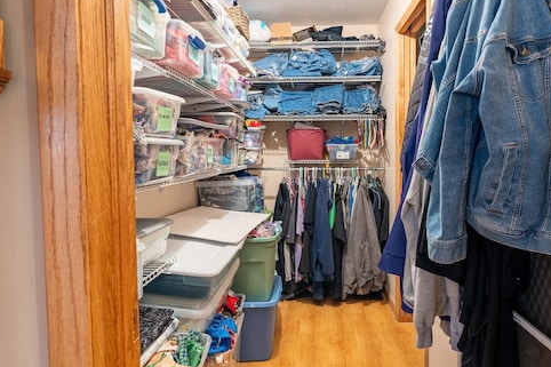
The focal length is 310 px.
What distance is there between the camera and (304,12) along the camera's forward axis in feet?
8.63

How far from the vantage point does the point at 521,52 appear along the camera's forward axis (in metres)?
0.65

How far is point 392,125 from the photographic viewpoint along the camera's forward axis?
238 centimetres

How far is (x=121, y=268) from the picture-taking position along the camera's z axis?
1.94 ft

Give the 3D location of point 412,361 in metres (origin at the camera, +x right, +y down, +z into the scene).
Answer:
(0.85, 1.09, 1.88)

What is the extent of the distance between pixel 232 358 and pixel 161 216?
805 mm

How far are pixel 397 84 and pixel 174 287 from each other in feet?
6.44

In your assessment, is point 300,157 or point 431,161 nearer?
point 431,161

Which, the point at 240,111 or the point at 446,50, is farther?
the point at 240,111

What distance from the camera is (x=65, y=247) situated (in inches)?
20.6

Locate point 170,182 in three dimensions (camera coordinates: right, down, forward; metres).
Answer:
(-0.35, -0.01, 1.10)

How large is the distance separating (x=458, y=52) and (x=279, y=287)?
1739mm

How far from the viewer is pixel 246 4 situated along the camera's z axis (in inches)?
99.5

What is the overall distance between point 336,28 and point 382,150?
3.90ft

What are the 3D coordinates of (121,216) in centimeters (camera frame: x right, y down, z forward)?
(-27, 6, 59)

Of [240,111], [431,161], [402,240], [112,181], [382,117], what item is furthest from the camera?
[382,117]

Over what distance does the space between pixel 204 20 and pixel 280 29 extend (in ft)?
5.35

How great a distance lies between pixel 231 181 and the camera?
209 cm

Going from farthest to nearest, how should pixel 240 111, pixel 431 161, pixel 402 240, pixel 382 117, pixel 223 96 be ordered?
1. pixel 382 117
2. pixel 240 111
3. pixel 223 96
4. pixel 402 240
5. pixel 431 161

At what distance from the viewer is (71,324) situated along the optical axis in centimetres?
53

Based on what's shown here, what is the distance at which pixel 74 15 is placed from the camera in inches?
19.1

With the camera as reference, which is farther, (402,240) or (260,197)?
(260,197)

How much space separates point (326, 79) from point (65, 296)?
2.42 metres
